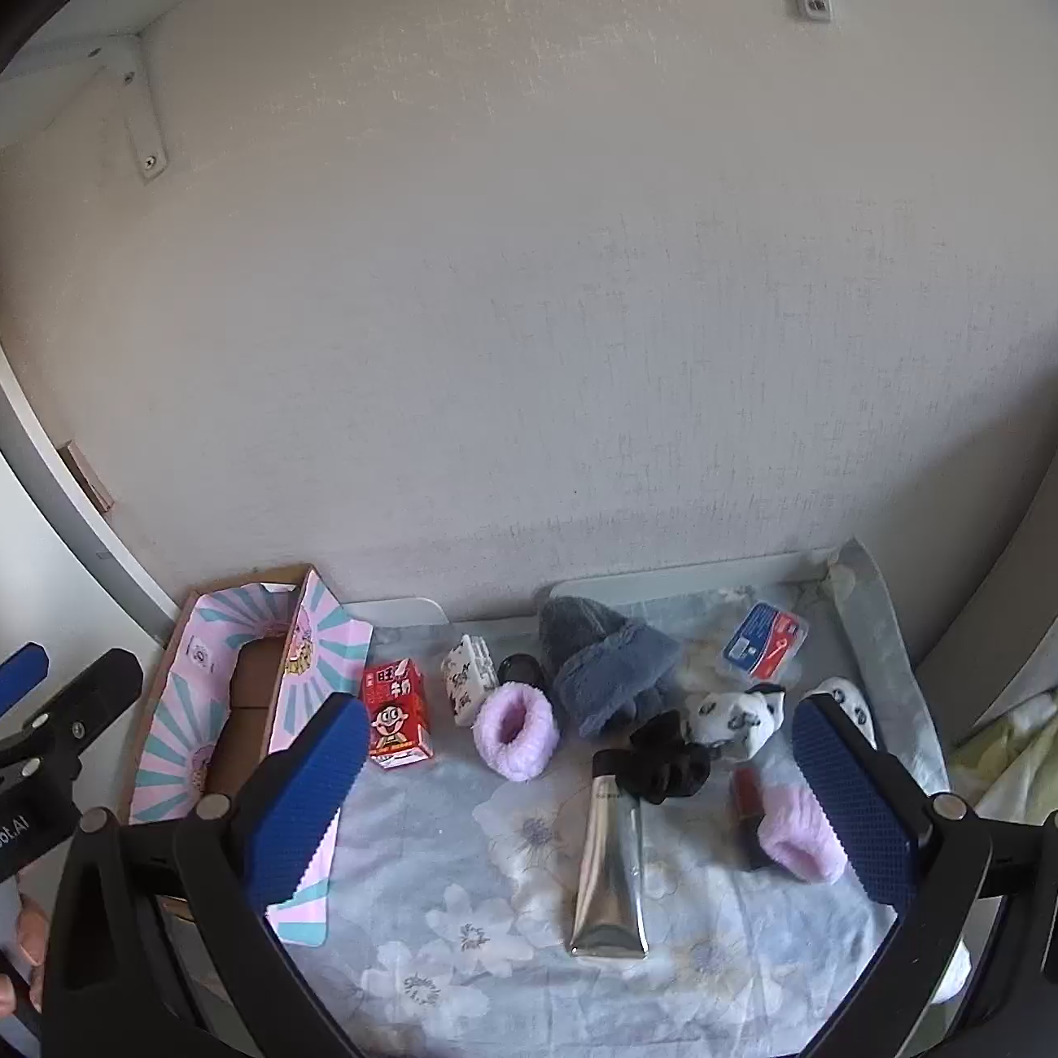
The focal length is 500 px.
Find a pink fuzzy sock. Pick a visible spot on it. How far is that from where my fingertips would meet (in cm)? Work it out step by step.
Where the fingertips would meet: pixel (577, 684), depth ≈ 12.9 cm
Pink fuzzy sock: pixel (517, 736), depth ≈ 32.6 cm
Ahead = object depth - fingertip depth = 32.6 - 12.9 = 19.7 cm
Right of the fingertips ≈ -3.9 cm
Down from the fingertips ≈ 9.4 cm
Distance = √(ahead² + right² + down²) = √(19.7² + (-3.9)² + 9.4²) = 22.2 cm
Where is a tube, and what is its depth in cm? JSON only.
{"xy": [607, 920], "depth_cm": 24.9}
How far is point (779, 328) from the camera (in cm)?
26.6
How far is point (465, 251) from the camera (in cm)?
24.3
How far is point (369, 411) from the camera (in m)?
0.31
